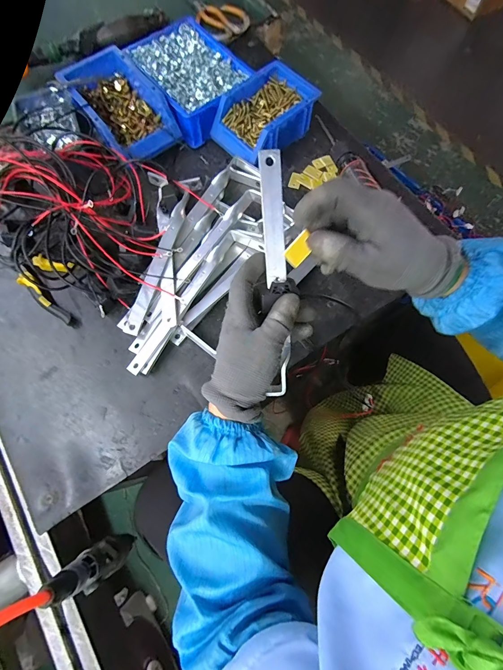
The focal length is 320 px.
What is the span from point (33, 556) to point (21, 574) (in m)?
0.020

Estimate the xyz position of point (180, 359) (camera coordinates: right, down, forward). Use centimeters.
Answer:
(-9.8, 3.4, 43.8)

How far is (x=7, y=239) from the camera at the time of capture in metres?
0.466

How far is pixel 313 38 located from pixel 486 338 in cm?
225.5

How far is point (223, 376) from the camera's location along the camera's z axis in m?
0.287

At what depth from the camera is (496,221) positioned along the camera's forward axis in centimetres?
139.6

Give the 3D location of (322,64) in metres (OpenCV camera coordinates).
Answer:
(0.392, -1.494, 1.747)

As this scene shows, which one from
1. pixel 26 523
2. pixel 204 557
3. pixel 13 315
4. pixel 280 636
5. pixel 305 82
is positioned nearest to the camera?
pixel 280 636

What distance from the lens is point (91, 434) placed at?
1.328 feet

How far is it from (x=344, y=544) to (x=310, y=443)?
1.173ft

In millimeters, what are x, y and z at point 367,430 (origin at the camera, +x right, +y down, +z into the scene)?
(192, 157, 524)

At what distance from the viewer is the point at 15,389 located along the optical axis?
0.420 meters

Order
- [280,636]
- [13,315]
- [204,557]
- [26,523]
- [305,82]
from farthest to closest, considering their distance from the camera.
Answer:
[305,82], [13,315], [26,523], [204,557], [280,636]

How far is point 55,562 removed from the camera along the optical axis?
0.371m

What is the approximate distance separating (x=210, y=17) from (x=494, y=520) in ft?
2.966

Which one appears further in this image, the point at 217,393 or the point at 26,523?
the point at 26,523

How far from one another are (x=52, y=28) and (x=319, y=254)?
841 mm

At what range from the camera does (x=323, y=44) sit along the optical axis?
1.825 metres

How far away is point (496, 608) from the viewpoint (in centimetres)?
15.9

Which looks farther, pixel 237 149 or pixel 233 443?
pixel 237 149

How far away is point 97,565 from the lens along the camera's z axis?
33.9 cm

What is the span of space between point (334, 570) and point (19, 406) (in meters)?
0.413

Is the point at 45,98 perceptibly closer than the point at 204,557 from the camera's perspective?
No
